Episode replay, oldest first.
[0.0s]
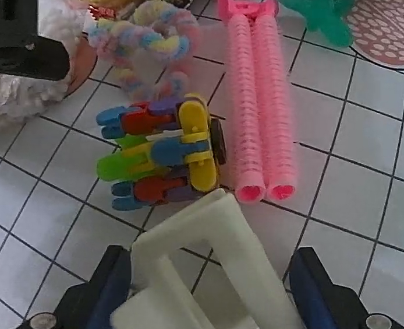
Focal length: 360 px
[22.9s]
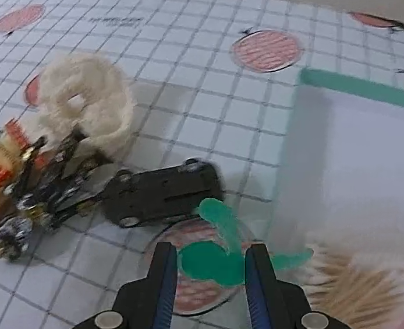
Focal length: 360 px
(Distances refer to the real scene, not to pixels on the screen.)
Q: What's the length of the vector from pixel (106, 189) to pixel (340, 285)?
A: Somewhere around 14.6 cm.
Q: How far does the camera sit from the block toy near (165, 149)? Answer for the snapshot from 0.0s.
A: I'd say 11.9 cm.
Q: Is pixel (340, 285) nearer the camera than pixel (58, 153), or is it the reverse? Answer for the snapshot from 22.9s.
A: Pixel (340, 285) is closer.
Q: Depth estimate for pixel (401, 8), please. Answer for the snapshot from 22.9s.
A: It's 40.8 cm away.
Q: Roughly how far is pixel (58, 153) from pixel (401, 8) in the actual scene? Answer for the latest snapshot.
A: approx 46.6 cm
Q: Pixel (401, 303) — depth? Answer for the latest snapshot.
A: That's 15.5 cm.
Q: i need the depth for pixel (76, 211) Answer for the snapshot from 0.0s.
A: Depth: 14.5 cm.
